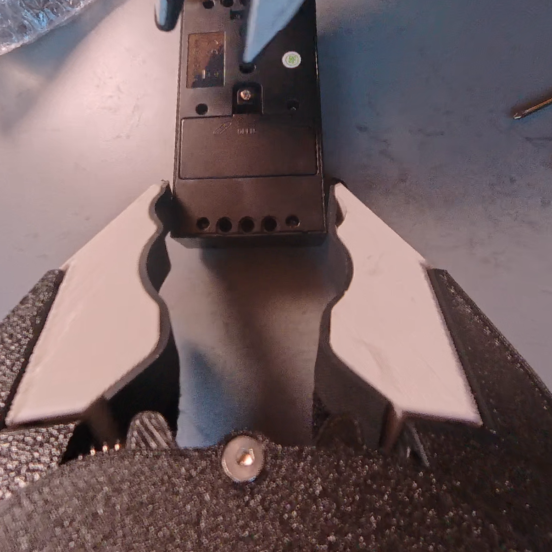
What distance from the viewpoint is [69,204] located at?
0.165 metres

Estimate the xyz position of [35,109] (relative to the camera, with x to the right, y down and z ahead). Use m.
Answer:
(-0.124, -0.087, 0.172)

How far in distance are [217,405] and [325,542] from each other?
0.350ft

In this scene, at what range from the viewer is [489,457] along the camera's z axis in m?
0.063

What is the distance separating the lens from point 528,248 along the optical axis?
0.474 ft

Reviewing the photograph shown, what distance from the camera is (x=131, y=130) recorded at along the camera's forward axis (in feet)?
0.543

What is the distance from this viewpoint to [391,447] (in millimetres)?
73

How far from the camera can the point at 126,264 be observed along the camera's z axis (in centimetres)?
9.2

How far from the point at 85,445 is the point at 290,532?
35mm

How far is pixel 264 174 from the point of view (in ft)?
0.435

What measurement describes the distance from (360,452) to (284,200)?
91 millimetres

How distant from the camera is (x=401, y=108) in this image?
15.4 cm

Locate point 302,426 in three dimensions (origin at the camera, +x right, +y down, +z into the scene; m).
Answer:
(0.009, 0.053, 0.147)

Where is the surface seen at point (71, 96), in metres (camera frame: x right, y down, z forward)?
(-0.105, -0.093, 0.170)

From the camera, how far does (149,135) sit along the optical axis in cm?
16.5
